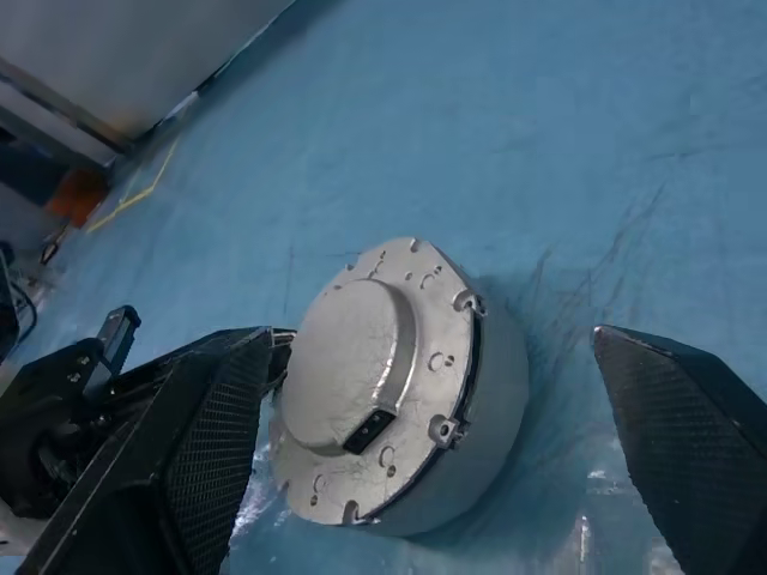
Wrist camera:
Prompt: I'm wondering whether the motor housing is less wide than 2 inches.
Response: no

